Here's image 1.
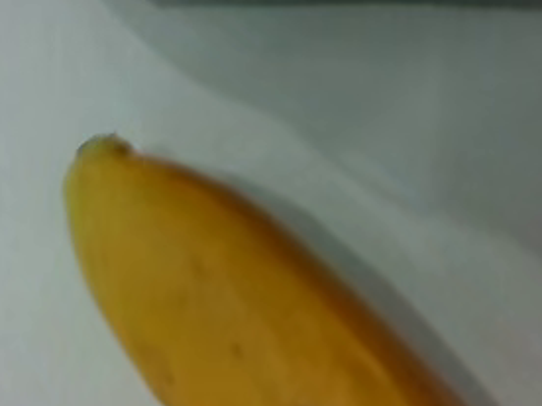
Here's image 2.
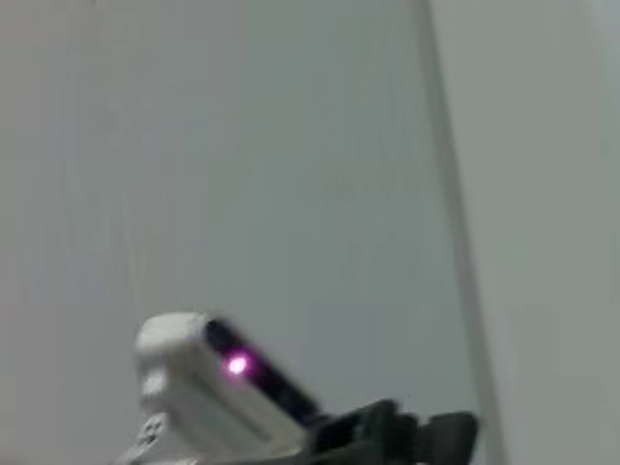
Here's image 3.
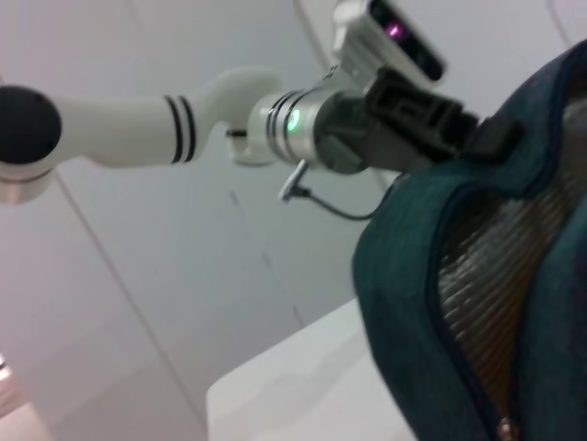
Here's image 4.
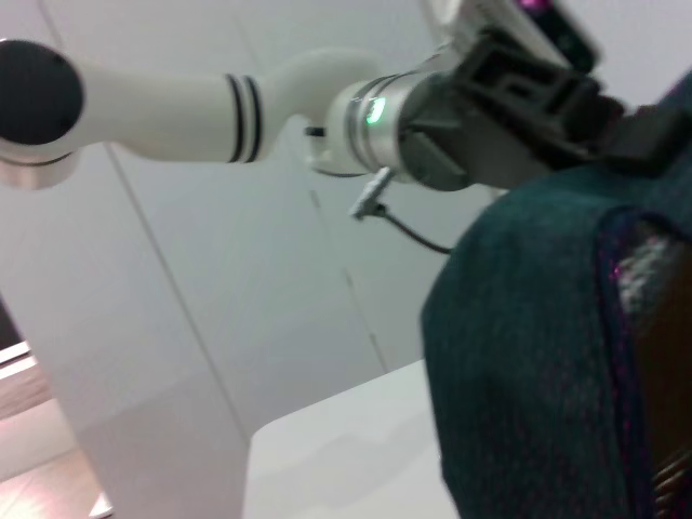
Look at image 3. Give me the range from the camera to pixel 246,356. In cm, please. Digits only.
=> 153.6
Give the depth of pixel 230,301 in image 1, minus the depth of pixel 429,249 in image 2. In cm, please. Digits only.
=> -136.5
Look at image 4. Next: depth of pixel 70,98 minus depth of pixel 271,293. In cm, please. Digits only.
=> -110.1
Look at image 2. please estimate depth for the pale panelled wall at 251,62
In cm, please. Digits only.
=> 158.1
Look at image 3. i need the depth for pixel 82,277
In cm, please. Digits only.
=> 144.8
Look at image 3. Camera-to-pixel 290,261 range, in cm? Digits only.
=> 152.8
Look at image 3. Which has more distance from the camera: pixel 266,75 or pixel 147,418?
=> pixel 147,418
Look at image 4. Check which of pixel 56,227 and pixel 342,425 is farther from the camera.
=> pixel 56,227
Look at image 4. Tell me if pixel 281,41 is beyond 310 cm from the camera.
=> No.
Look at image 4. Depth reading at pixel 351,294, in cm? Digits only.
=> 148.6
